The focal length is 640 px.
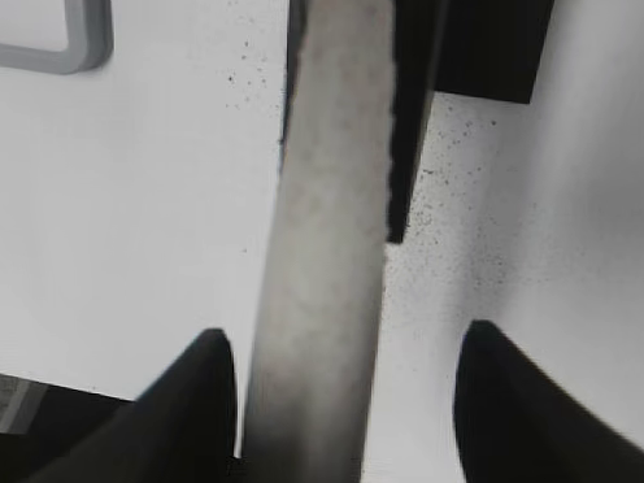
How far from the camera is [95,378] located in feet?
0.972

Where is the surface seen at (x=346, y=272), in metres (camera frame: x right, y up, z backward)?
(0.003, -0.004, -0.077)

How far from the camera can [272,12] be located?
0.677ft

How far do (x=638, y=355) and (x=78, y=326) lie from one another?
0.753 ft

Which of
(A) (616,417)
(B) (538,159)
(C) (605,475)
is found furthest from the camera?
(A) (616,417)

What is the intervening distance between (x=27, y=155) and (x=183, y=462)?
0.642 ft

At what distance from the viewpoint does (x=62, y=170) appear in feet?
0.820

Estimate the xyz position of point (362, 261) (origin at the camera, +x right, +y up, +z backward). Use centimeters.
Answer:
(0.5, -0.2, -7.7)

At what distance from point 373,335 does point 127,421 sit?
35 mm

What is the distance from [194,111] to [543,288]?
0.141 metres

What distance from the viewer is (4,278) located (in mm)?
280

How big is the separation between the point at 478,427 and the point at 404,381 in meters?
0.160

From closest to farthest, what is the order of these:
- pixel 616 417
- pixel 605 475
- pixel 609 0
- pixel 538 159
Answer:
pixel 605 475 < pixel 609 0 < pixel 538 159 < pixel 616 417

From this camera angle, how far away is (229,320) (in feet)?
0.873

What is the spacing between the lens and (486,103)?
20.4 cm

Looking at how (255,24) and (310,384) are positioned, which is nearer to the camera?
(310,384)

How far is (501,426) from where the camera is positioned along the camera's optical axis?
0.092 metres

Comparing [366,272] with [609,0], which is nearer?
[366,272]

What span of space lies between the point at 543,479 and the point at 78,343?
252 millimetres

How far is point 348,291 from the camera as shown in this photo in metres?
0.078

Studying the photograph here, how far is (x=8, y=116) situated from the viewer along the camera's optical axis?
0.244 meters

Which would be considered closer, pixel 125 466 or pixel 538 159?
pixel 125 466

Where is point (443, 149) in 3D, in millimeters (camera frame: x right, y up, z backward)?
(41, 31, -214)
